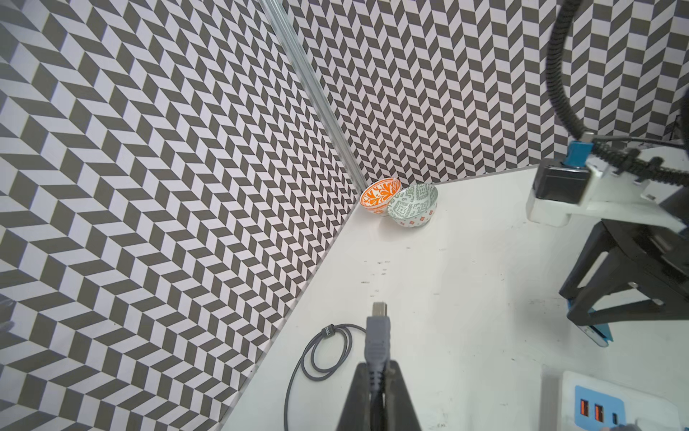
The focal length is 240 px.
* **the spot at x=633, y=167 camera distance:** 15.4 centimetres
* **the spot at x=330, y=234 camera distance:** 67.7 centimetres
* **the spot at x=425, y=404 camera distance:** 30.3 centimetres
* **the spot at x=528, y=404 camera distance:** 26.0 centimetres
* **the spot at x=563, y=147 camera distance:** 54.4 centimetres
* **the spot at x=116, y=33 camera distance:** 34.1 centimetres
